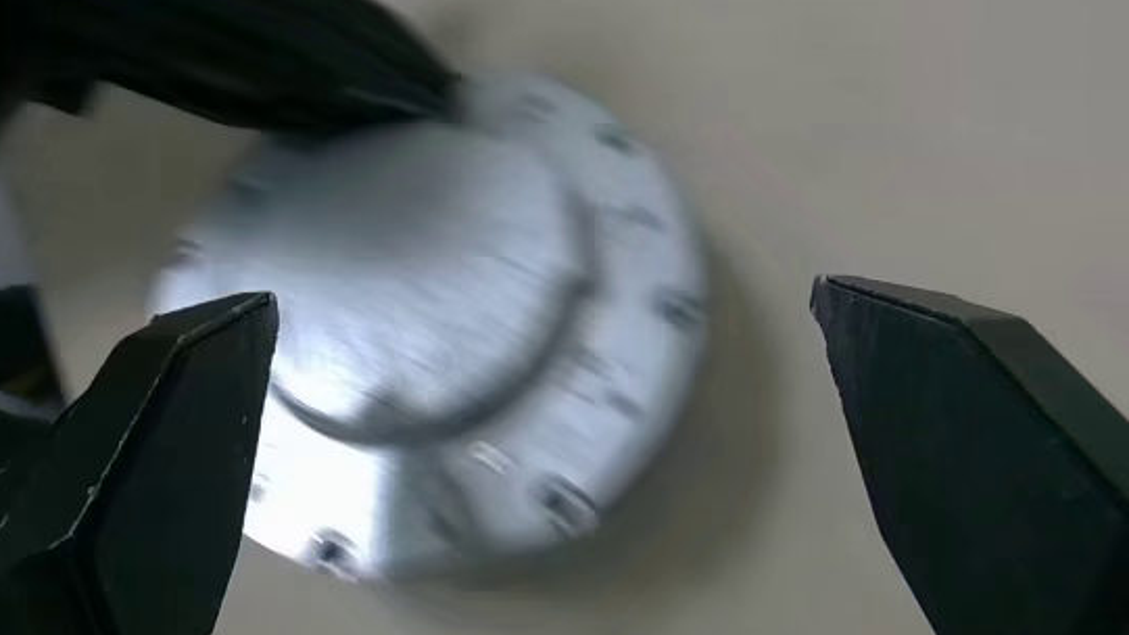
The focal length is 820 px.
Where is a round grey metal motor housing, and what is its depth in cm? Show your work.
Pixel: (487, 276)
Edge pixels: (386, 129), (511, 556)
Apparent span = √((511 - 386)² + (556 - 129)²) = 445 px
Actual span ≈ 7.8 cm
Depth = focal length × actual span / apparent span = 820 × 7.8 / 445 = 14.4 cm
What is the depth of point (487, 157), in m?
0.151
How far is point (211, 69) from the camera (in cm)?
13.6
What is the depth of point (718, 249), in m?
0.169
